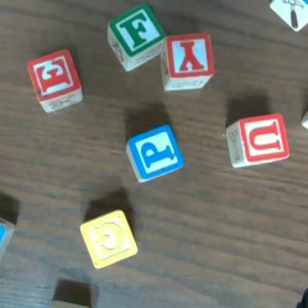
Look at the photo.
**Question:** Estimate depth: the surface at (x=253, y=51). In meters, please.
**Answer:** Depth: 0.318 m.

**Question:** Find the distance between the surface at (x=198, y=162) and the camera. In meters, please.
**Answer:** 0.302 m from the camera.

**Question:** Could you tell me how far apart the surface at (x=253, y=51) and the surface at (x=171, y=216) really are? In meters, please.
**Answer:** Around 0.140 m, point to point.

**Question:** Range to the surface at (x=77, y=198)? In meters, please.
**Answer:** About 0.287 m.

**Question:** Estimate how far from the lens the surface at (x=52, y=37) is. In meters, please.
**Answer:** Looks like 0.300 m.

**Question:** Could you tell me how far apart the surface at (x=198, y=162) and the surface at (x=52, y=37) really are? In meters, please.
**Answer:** Roughly 0.144 m in a straight line.

